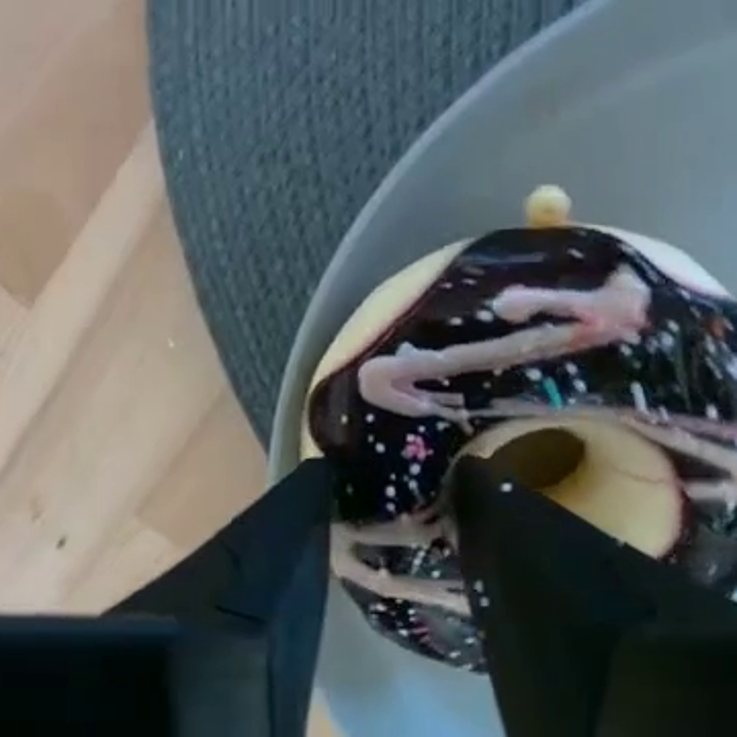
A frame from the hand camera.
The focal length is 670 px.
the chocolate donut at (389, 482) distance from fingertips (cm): 0.5
